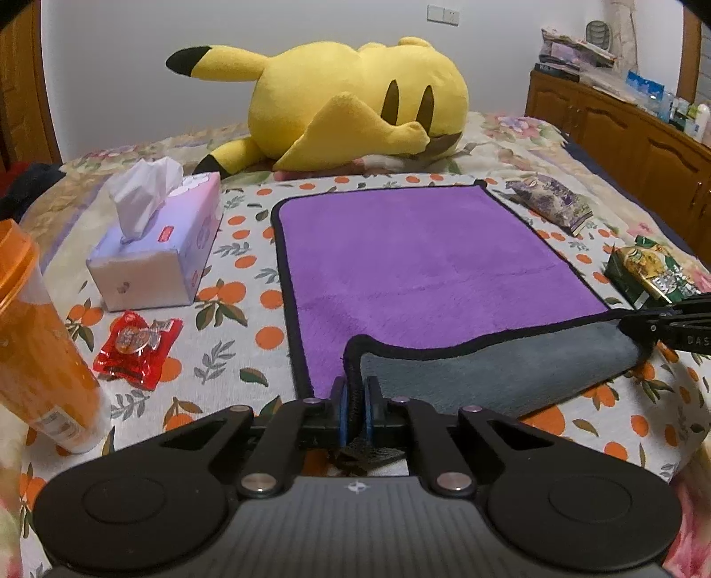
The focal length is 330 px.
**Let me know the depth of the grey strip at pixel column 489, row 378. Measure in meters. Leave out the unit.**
0.183

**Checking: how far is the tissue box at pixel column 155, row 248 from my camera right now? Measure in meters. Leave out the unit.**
0.207

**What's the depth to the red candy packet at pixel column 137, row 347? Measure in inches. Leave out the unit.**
7.5

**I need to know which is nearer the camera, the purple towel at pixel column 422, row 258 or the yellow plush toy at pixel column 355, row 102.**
purple towel

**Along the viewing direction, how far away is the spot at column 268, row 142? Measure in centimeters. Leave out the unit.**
46.7

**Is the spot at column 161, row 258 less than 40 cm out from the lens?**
Yes

